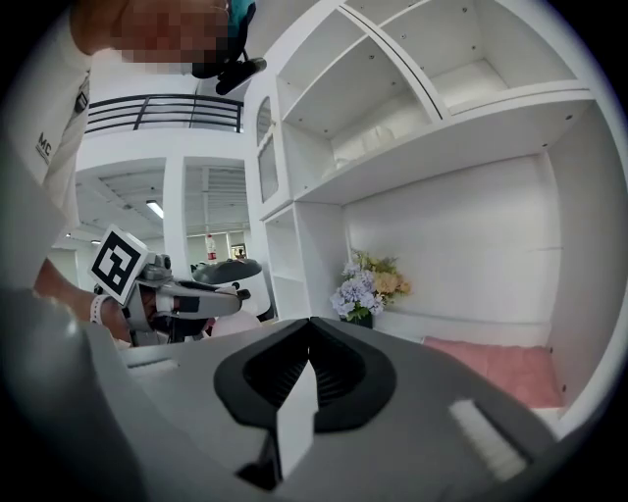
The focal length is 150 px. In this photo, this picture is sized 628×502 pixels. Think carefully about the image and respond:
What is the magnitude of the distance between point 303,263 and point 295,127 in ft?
1.627

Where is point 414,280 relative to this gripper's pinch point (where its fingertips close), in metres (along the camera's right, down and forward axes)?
(0.324, 0.048, 0.305)

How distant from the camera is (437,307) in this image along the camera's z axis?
359 millimetres

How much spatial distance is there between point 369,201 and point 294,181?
0.872ft

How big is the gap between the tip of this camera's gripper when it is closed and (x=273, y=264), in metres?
0.628

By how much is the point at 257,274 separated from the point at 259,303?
21.9 centimetres

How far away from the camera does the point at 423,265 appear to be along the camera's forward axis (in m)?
0.388

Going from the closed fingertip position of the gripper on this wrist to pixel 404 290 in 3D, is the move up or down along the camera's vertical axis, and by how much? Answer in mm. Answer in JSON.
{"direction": "down", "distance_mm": 83}

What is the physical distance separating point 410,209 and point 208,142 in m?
2.485

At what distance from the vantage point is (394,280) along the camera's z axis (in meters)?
0.437

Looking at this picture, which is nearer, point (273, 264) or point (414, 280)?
point (414, 280)

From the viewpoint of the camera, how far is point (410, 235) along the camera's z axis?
40.9cm

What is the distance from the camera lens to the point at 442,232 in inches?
13.11

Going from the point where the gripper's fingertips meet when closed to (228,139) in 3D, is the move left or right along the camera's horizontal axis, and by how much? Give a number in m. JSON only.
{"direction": "left", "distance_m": 1.244}

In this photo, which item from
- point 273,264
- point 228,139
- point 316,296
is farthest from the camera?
point 228,139

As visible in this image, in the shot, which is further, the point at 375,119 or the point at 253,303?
the point at 253,303

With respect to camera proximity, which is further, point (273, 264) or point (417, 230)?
point (273, 264)

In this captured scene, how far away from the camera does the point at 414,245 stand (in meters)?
0.403

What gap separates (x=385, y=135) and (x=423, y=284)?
43.9 centimetres

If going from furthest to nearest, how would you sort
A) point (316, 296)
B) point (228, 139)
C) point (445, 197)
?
point (228, 139)
point (316, 296)
point (445, 197)

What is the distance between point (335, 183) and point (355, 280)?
0.268 metres

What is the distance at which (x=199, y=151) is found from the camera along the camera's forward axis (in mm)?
1472

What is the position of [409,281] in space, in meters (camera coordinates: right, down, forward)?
(0.307, 0.106, 0.424)

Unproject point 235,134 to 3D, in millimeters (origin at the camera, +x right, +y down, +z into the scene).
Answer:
(-1168, -1711, 1741)

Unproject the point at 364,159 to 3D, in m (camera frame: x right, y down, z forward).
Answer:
(0.097, -0.174, 0.253)

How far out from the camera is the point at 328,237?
1.705 feet

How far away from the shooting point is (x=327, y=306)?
0.497 meters
